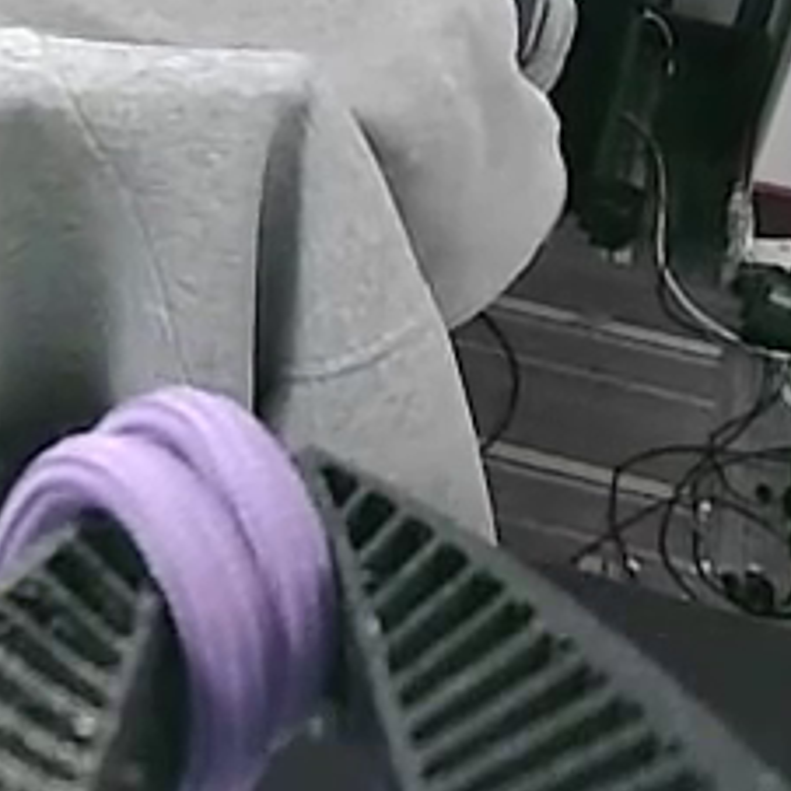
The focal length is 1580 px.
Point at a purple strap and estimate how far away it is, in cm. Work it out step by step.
Location: (183, 467)
Opposite edges: (71, 437), (294, 730)
Size in the image = √((294 − 71)² + (730 − 437)²) = 368 px
Real size ≈ 2.9 cm
Depth = focal length × real size / size in the image = 1580 × 2.9 / 368 = 12.5 cm
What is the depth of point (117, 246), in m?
0.532
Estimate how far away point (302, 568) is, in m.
0.121
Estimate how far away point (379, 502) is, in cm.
12.8
